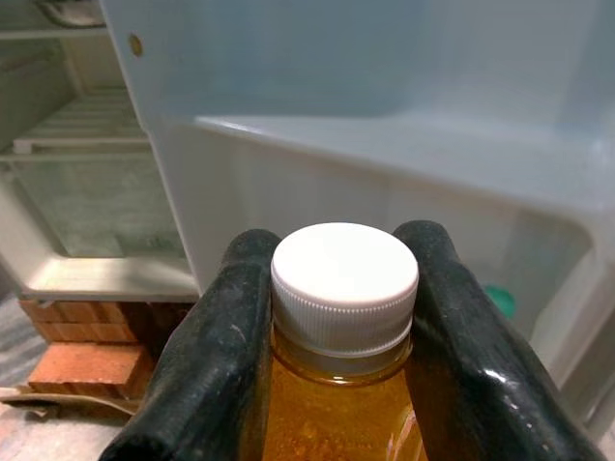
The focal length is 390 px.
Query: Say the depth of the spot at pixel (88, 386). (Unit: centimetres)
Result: 75.7 cm.
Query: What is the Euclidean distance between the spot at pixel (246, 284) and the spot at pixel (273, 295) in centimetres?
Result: 0.6 cm.
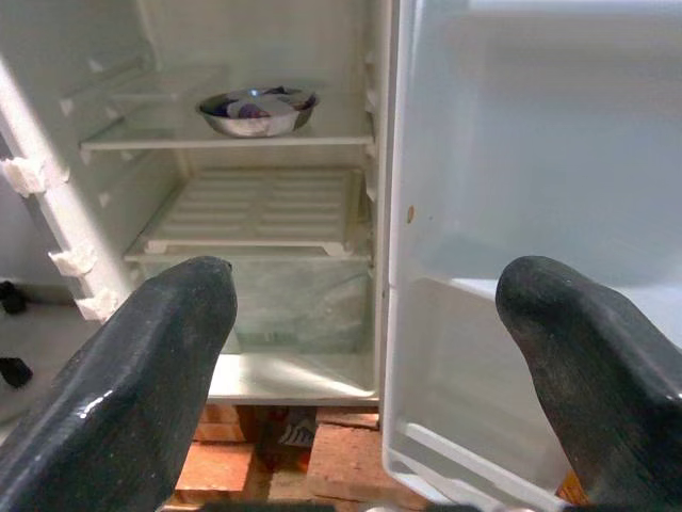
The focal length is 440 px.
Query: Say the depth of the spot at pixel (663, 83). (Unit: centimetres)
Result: 25.9 cm.
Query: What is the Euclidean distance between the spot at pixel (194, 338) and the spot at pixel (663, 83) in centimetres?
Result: 31.0 cm.
